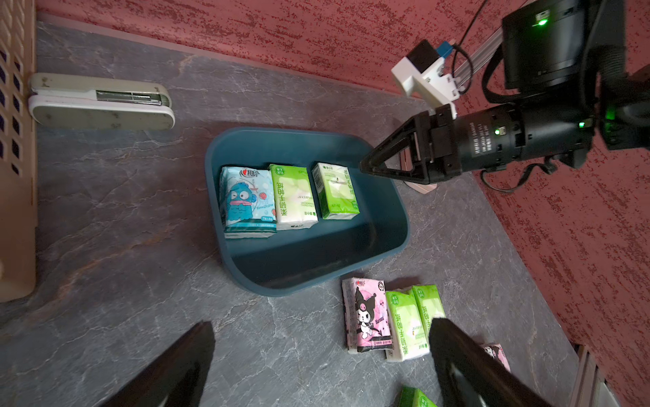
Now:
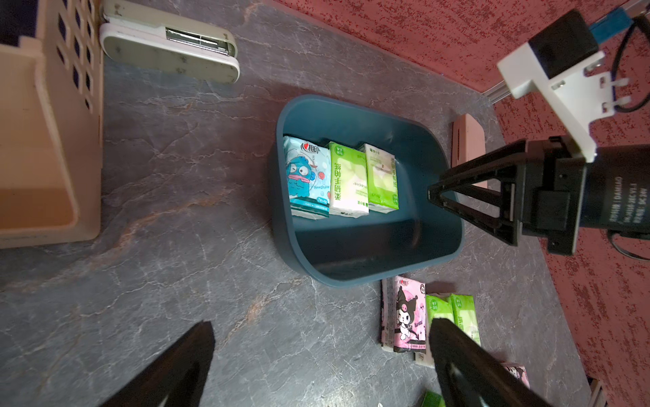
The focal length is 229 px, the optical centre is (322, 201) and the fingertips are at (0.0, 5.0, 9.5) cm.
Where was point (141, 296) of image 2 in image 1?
[84, 344]
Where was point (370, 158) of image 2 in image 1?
[325, 174]
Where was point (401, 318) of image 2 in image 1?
[360, 317]
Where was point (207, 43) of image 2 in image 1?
[139, 97]
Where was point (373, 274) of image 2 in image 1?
[319, 276]
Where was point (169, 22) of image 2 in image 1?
[99, 85]
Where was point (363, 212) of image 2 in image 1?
[312, 221]
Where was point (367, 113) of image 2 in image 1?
[303, 134]
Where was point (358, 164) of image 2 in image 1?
[300, 179]
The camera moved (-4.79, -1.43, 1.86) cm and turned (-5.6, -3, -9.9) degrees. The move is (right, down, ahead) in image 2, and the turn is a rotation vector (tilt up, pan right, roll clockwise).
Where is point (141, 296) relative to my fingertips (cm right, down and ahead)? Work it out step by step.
In image 1: (84, 344)
Lens distortion: small
Without the rotation = (84, 344) rotated by (5.6, 3, 9.9) degrees = (100, 271)
Shift in x = 100 - 141 = -41 px
Pixels from centre = 100 - 322 = -222 px
Depth = (focal length * move right - pixels from centre * move ahead) / shift = (229 * (-4.79) - (-222) * 1.86) / (-41) = (-1096.91 - (-412.92)) / (-41) = -683.99 / (-41) = 16.7 cm
Right of the camera ~ -13.2 cm
Down from the camera ~ 6.5 cm
Offset = (right, down, depth) - fingertips = (-13.2, 6.5, 16.7) - (0.0, 5.0, 9.5) = (-13.2, 1.5, 7.2) cm
Between the fingers? no
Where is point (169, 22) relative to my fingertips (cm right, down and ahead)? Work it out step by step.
In image 1: (99, 85)
Lens distortion: small
Without the rotation = (99, 85) rotated by (5.6, 3, 9.9) degrees = (133, 25)
Shift in x = 133 - 169 = -36 px
Pixels from centre = 133 - 322 = -189 px
Depth = (focal length * move right - pixels from centre * move ahead) / shift = (229 * (-4.79) - (-189) * 1.86) / (-36) = (-1096.91 - (-351.54)) / (-36) = -745.37 / (-36) = 20.7 cm
Right of the camera ~ -13.9 cm
Down from the camera ~ -15.2 cm
Offset = (right, down, depth) - fingertips = (-13.9, -15.2, 20.7) - (0.0, 5.0, 9.5) = (-13.9, -20.2, 11.2) cm
Between the fingers? no
